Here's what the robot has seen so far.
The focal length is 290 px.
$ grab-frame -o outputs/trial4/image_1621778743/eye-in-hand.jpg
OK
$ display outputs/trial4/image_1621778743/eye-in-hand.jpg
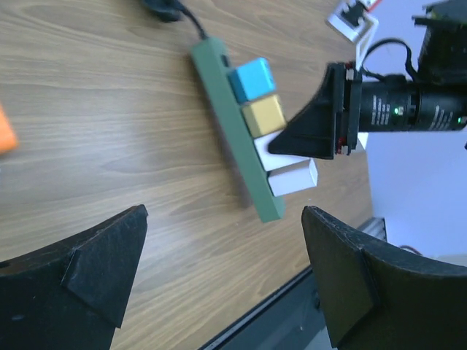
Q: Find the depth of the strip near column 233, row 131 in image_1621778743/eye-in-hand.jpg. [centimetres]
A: Around 35 centimetres.
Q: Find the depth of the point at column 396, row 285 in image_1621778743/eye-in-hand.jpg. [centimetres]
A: Looks like 7 centimetres.
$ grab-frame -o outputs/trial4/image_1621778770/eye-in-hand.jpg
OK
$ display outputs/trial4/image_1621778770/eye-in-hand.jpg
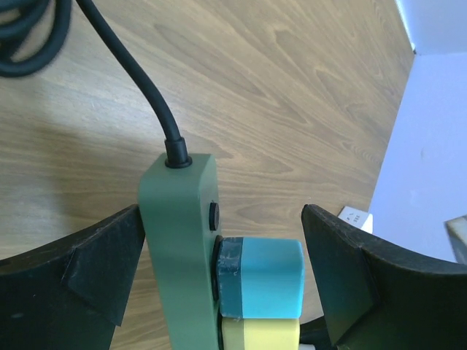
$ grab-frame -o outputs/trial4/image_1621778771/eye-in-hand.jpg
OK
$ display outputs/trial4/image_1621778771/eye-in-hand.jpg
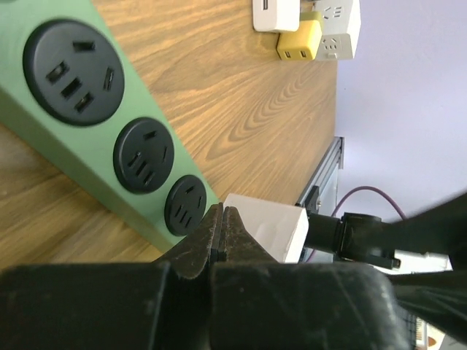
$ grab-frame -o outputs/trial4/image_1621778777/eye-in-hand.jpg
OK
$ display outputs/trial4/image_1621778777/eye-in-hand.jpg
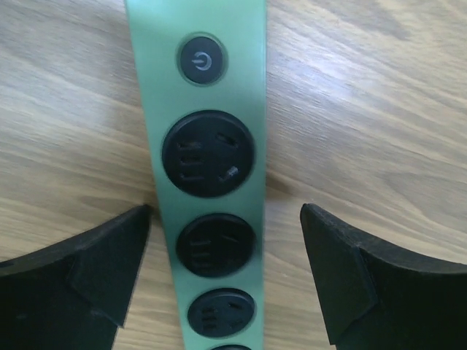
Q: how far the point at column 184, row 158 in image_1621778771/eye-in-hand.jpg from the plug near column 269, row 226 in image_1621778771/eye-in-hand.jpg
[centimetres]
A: Approximately 7 centimetres.
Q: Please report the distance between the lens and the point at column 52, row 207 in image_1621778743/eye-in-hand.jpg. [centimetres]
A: 25 centimetres or so.
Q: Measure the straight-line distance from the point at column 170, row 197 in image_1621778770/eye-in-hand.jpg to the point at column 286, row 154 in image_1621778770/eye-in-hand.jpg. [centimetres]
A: Somewhere around 30 centimetres.
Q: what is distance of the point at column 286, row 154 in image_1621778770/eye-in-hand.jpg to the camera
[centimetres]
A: I'd estimate 40 centimetres.
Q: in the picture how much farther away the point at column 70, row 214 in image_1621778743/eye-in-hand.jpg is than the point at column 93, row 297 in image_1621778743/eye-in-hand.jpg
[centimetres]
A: It's 17 centimetres farther away.
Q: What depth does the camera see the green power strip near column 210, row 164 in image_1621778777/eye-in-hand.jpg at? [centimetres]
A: Roughly 11 centimetres.
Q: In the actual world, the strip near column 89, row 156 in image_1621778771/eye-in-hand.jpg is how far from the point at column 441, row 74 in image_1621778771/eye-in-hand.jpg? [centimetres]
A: About 67 centimetres apart.
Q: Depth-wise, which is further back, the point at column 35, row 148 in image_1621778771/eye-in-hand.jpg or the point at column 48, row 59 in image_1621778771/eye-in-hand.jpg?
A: Probably the point at column 35, row 148 in image_1621778771/eye-in-hand.jpg.
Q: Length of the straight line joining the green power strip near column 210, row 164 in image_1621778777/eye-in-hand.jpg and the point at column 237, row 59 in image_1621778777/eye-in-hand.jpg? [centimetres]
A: Approximately 4 centimetres.
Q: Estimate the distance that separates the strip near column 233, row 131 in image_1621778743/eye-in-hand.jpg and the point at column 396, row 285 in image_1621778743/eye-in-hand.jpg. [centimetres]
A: Looks like 30 centimetres.
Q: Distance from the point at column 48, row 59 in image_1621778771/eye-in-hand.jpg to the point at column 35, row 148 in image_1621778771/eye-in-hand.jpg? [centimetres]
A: About 4 centimetres, straight-line.
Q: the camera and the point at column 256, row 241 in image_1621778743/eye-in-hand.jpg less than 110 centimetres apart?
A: yes
